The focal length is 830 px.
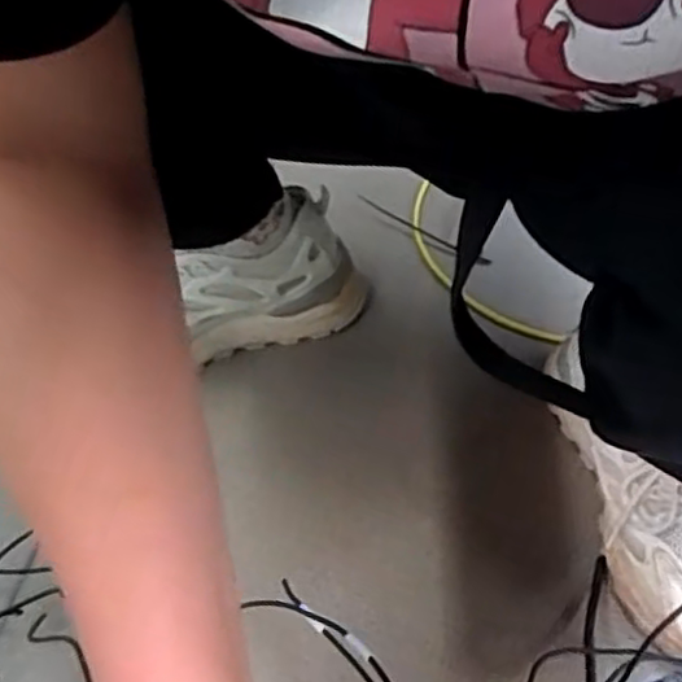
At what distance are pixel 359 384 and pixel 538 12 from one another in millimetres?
446

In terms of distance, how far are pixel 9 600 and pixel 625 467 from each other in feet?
1.311

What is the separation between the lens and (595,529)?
528mm

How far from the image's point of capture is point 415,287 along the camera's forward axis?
0.687 meters

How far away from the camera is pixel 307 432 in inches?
23.38

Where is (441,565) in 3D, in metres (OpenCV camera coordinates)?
(0.066, 0.149, 0.517)

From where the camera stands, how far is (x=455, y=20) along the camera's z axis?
203 millimetres

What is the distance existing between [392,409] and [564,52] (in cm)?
42.8

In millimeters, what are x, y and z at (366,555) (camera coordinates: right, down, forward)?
(17, 144, 527)

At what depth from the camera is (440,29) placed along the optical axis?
0.678 ft

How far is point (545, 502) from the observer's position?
0.544 metres

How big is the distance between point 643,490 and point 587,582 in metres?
0.076

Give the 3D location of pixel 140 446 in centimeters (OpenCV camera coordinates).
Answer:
(-6.4, 3.6, 26.6)

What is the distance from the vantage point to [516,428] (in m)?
0.587

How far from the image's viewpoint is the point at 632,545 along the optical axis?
1.562 feet

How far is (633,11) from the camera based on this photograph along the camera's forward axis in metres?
0.181
